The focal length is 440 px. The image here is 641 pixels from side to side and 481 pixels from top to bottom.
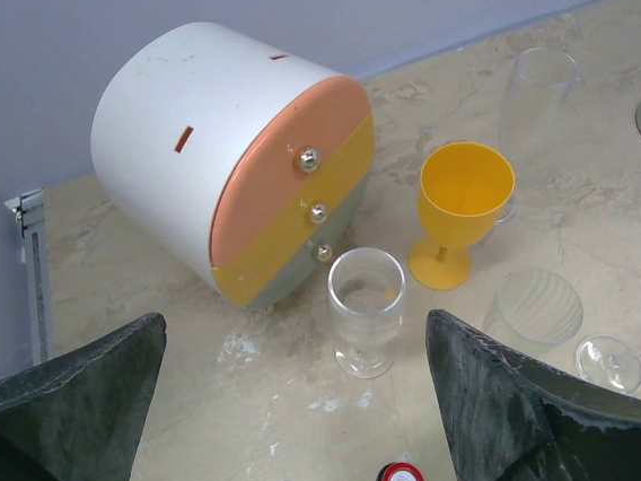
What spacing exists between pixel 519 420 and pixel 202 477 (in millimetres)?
441

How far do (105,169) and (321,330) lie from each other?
0.280 meters

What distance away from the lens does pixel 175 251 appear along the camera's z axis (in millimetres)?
394

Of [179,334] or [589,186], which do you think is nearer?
[179,334]

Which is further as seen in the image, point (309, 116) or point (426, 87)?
point (426, 87)

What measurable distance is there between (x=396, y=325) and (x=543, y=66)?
278mm

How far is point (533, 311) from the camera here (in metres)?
0.318

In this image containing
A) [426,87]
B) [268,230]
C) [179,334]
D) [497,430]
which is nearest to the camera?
[497,430]

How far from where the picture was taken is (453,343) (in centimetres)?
11.9

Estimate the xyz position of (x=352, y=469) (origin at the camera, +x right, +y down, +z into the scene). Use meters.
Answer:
(0.032, 0.227, 0.431)

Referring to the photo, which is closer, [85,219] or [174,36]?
[174,36]

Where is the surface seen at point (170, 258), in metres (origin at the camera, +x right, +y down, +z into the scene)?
(-0.195, 0.023, 0.571)

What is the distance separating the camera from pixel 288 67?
0.368m

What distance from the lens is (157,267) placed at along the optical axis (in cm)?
56.5

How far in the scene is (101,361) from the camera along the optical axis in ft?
0.339

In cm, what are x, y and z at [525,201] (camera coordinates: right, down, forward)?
(26.7, -5.1, 57.2)

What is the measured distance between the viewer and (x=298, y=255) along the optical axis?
0.460m

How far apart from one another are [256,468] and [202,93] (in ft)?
1.181

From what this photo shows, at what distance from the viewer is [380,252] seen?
0.346m

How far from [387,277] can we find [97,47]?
0.463 m

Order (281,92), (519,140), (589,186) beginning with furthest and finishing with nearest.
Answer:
(589,186) > (519,140) > (281,92)

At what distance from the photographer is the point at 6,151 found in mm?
593

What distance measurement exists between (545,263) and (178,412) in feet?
1.498
